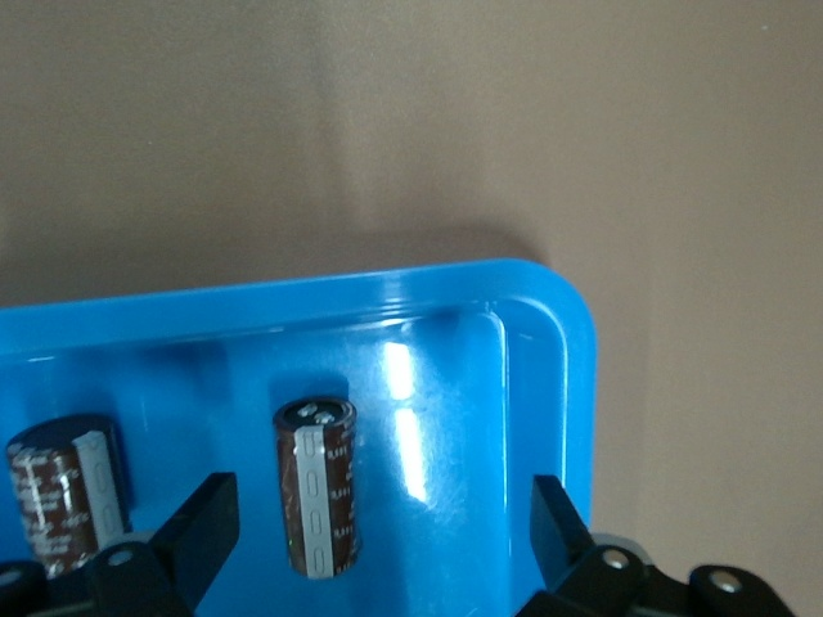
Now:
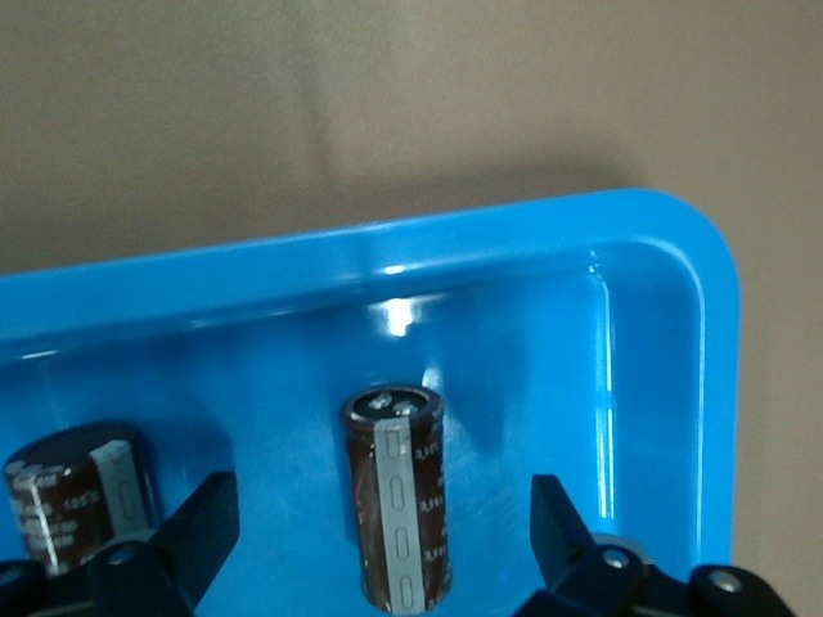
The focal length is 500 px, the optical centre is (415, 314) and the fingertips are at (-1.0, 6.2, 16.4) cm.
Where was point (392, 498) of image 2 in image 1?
[309, 487]
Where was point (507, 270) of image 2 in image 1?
[418, 311]
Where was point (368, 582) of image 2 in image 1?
[291, 551]
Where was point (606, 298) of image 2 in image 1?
[503, 335]
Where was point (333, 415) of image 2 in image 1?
[271, 418]
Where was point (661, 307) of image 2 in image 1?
[541, 350]
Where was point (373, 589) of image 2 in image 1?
[294, 556]
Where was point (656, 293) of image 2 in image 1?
[538, 338]
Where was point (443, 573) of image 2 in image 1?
[350, 547]
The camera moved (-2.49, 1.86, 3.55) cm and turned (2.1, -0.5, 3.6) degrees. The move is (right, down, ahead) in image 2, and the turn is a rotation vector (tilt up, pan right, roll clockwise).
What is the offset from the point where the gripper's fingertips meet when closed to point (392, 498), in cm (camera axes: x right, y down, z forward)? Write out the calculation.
Match in image 1: (309, 487)
Lens distortion: small
Corrected for the turn = (309, 487) rotated by (-2.1, 0.5, -3.6) degrees = (324, 514)
Shift in x = 324 - 392 = -68 px
Pixels from centre = 324 - 415 = -91 px
Depth = (focal length · move right - pixels from centre · move ahead) / shift = (500 · (-2.49) - (-91) · 3.55) / (-68) = (-1245 - (-323.05)) / (-68) = -921.95 / (-68) = 13.6 cm
Right of the camera = (x - centre x) · depth / focal length = (392 - 415) · 13.6 / 500 = -0.6 cm
Down from the camera = (y - centre y) · depth / focal length = (498 - 314) · 13.6 / 500 = 5.0 cm
From the fingertips = (right, down, depth) - fingertips = (-0.6, 5.0, 13.6) - (-1.0, 6.2, 16.4) = (0.4, -1.2, -2.8) cm
Would the fingertips close on that exact spot? maybe
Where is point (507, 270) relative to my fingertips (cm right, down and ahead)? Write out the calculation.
Match in image 1: (418, 311)
Lens distortion: small
Corrected for the turn = (418, 311) rotated by (-2.1, 0.5, -3.6) degrees = (423, 329)
Shift in x = 423 - 507 = -84 px
Pixels from centre = 423 - 415 = 8 px
Depth = (focal length · move right - pixels from centre · move ahead) / shift = (500 · (-2.49) - 8 · 3.55) / (-84) = (-1245 - 28.4) / (-84) = -1273.4 / (-84) = 15.2 cm
Right of the camera = (x - centre x) · depth / focal length = (507 - 415) · 15.2 / 500 = 2.8 cm
Down from the camera = (y - centre y) · depth / focal length = (270 - 314) · 15.2 / 500 = -1.3 cm
From the fingertips = (right, down, depth) - fingertips = (2.8, -1.3, 15.2) - (-1.0, 6.2, 16.4) = (3.8, -7.5, -1.2) cm
Would the fingertips close on that exact spot? no
